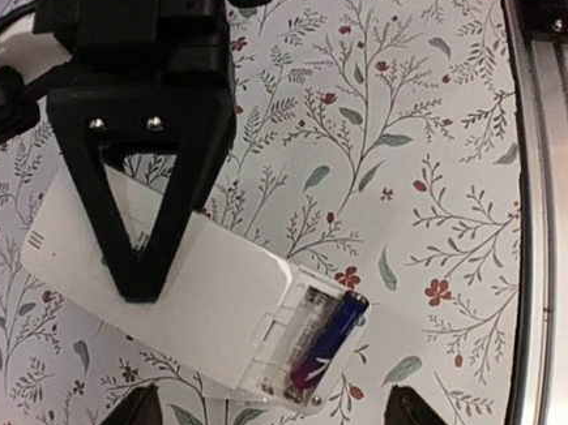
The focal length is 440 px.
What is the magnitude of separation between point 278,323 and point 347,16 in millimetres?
334

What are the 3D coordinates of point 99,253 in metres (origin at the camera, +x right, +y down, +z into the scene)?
(-0.069, 0.016, 0.157)

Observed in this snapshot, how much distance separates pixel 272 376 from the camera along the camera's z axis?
163 mm

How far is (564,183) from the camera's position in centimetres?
29.3

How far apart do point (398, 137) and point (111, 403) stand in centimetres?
30.4

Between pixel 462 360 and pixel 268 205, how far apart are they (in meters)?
0.181

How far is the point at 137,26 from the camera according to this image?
0.397 ft

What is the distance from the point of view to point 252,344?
161mm

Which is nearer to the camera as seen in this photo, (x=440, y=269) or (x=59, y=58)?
(x=59, y=58)

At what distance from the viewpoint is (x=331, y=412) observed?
0.897 ft

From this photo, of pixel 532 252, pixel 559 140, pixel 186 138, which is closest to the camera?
pixel 186 138

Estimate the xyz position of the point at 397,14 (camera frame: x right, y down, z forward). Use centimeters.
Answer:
(10.9, -18.6, 38.6)

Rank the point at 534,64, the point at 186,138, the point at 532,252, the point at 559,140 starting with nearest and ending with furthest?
1. the point at 186,138
2. the point at 532,252
3. the point at 559,140
4. the point at 534,64

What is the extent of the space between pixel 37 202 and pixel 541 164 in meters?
0.449

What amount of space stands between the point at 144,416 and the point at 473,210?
0.278m

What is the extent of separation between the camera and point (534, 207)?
29.2cm

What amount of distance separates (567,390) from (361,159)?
0.748ft

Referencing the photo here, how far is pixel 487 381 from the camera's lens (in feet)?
0.847

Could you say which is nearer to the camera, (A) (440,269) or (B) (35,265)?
(B) (35,265)

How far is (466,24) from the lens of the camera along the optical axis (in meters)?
0.366

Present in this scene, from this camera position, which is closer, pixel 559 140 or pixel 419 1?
pixel 559 140

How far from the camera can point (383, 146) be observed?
0.337 meters

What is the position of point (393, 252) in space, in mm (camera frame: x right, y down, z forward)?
(77, 28, 305)
